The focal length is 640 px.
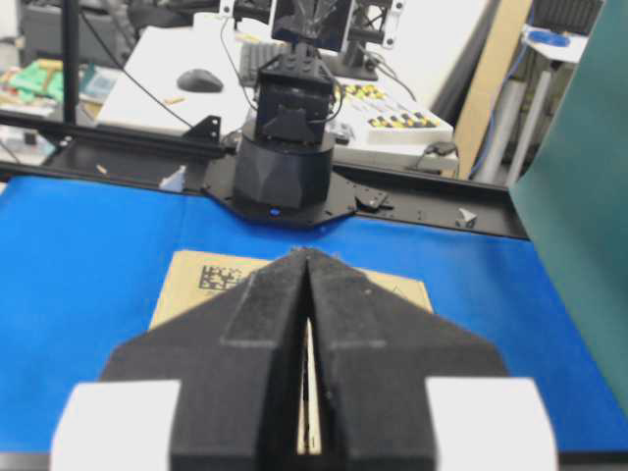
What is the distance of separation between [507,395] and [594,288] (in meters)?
0.695

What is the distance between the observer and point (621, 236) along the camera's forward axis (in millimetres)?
673

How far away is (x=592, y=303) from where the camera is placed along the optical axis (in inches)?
27.33

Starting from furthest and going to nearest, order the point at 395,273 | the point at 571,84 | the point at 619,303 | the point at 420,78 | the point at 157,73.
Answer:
1. the point at 420,78
2. the point at 157,73
3. the point at 571,84
4. the point at 395,273
5. the point at 619,303

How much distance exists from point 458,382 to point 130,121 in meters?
1.058

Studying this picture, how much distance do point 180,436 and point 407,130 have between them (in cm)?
119.7

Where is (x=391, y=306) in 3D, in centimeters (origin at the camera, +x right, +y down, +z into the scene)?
(1.2, 0.9, 9.4)

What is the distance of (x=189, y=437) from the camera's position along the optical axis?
0.062m

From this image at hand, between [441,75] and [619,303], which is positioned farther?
[441,75]

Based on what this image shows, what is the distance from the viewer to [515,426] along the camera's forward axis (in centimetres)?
6.5

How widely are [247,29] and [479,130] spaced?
128.0 centimetres

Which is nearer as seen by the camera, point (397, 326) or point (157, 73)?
point (397, 326)

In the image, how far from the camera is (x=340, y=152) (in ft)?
3.790

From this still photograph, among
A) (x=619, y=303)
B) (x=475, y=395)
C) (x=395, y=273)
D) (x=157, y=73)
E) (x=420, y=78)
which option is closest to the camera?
(x=475, y=395)

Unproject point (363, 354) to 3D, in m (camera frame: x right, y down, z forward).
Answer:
(0.006, 0.013, 0.073)

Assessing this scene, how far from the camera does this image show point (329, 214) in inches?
31.76

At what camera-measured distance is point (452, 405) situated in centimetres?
6.6

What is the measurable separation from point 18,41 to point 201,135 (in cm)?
239.3

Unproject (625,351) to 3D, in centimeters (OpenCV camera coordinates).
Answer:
(30.7, 10.6, 62.0)

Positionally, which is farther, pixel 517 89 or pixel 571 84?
pixel 517 89

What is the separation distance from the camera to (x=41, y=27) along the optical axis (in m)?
2.839

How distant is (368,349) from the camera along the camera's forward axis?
74mm
